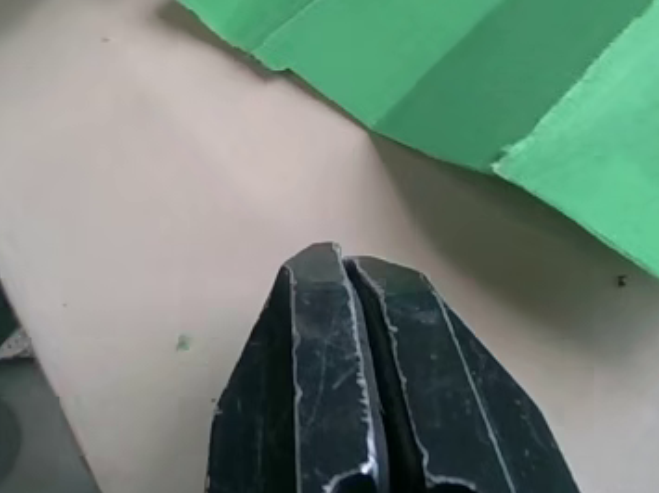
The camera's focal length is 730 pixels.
(1) How much more distant than the surface at (112, 388) is the surface at (297, 115)?
Solution: 2.1 cm
(2) For my depth test, please say which of the surface at (169, 366) and the surface at (320, 316) is the farther object.
Solution: The surface at (169, 366)
(3) From the camera's point of view, which is nearer: the surface at (19, 36) or the surface at (88, 366)?
Solution: The surface at (88, 366)
(4) i need the depth for the surface at (414, 341)
Solution: 7.0 cm
